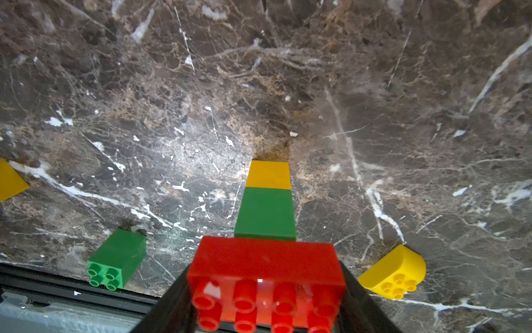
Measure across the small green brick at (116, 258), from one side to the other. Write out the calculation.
Physical size ≈ 4.1 cm
Opposite edges: (100, 247), (134, 272)
Apparent size = sqrt((134 - 100)^2 + (272 - 247)^2) = 42 px
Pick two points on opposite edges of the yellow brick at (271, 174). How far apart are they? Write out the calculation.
Physical size ≈ 3.1 cm
Opposite edges: (248, 173), (290, 176)
Apparent size = sqrt((290 - 248)^2 + (176 - 173)^2) = 42 px
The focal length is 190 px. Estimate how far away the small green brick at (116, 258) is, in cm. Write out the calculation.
Depth = focal length * physical size / apparent size = 190 * 4.1 / 42 = 18.5 cm
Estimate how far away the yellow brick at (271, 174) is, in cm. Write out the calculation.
Depth = focal length * physical size / apparent size = 190 * 3.1 / 42 = 14.0 cm
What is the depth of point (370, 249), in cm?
20.0
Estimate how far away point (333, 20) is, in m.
0.116
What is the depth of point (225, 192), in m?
0.177
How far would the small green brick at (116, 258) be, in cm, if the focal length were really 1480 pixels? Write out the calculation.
Depth = focal length * physical size / apparent size = 1480 * 4.1 / 42 = 144.5 cm
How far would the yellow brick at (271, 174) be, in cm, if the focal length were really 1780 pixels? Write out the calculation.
Depth = focal length * physical size / apparent size = 1780 * 3.1 / 42 = 131.4 cm
